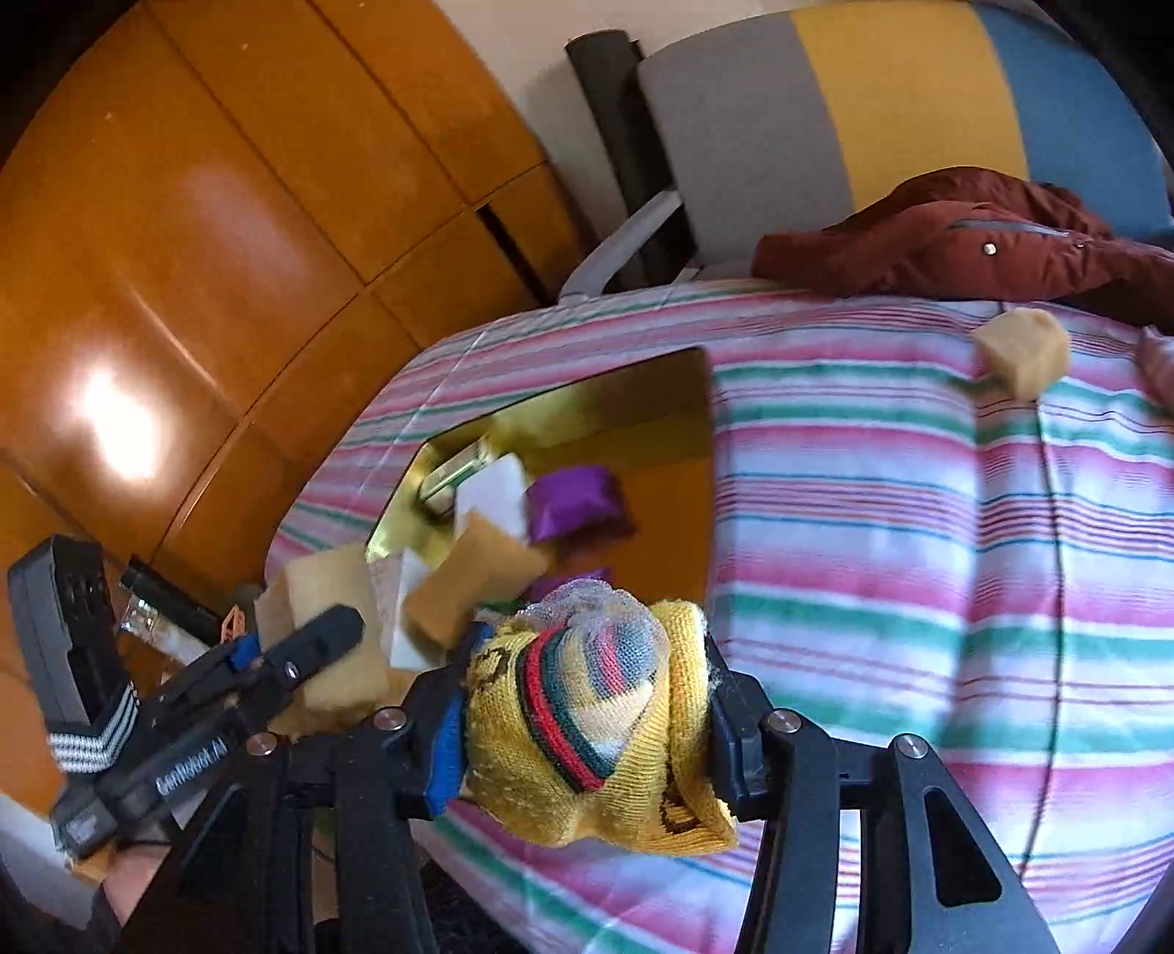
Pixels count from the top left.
- Next, the distance between the purple pouch near (569, 501) and the dark red jacket near (919, 256).
- 331 mm
- The purple pouch near (569, 501) less wide than 60 mm? (Y/N)
- Y
- Along its longest axis, how long is the purple pouch near (569, 501)?
- 63 mm
